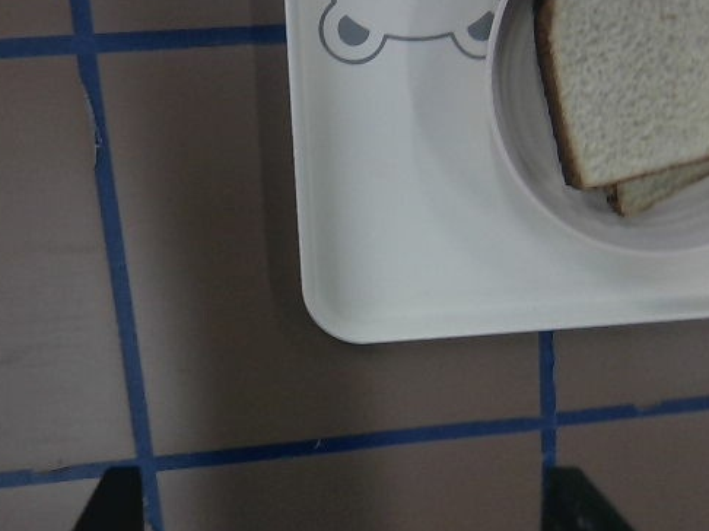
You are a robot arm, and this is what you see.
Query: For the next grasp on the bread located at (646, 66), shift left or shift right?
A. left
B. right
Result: B. right
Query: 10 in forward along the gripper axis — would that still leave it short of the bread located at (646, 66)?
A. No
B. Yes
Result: A. No
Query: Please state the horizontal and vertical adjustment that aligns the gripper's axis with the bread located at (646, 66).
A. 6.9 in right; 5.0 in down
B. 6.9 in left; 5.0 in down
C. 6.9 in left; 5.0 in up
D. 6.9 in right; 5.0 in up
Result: D. 6.9 in right; 5.0 in up
